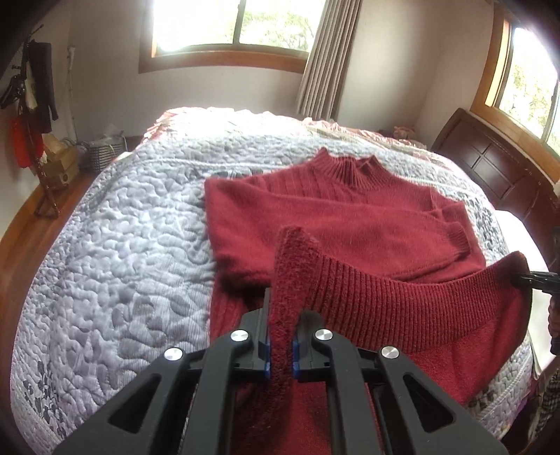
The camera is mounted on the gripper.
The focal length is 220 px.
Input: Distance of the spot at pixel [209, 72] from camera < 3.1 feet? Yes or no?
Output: No
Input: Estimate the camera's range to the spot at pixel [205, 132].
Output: 3.0 feet
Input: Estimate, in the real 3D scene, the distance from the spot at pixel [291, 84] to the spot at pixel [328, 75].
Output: 1.1 feet
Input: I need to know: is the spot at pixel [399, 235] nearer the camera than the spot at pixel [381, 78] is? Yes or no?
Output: Yes
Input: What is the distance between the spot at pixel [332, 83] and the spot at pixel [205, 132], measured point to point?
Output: 3.7 feet
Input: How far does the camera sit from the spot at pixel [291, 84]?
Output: 4.7 feet
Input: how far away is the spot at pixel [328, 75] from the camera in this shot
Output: 4.2 feet
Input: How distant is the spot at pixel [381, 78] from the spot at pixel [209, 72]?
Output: 4.8 feet
